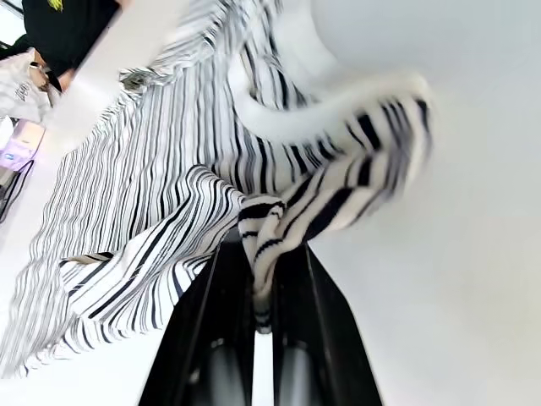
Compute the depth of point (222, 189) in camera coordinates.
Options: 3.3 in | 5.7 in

5.7 in

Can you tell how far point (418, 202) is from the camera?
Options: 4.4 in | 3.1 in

4.4 in

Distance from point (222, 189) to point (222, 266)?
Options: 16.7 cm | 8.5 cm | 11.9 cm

8.5 cm

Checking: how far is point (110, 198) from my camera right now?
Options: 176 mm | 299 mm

299 mm

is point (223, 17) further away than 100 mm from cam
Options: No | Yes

Yes

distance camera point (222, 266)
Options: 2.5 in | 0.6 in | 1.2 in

2.5 in

